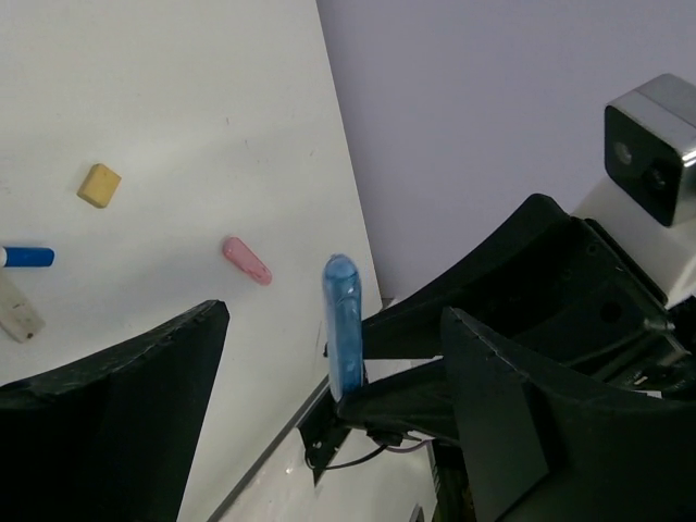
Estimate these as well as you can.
**Question:** The spot at (x=248, y=499): how much farther than the spot at (x=636, y=135)? Tell me briefly.
**Answer:** 35.3 centimeters.

**Question:** The spot at (x=328, y=507): how much farther than the spot at (x=541, y=201)? Tell me briefly.
**Answer:** 47.8 centimeters.

**Question:** The spot at (x=295, y=86): how much farther than the spot at (x=104, y=300)? Tell me briefly.
**Answer:** 26.5 centimeters.

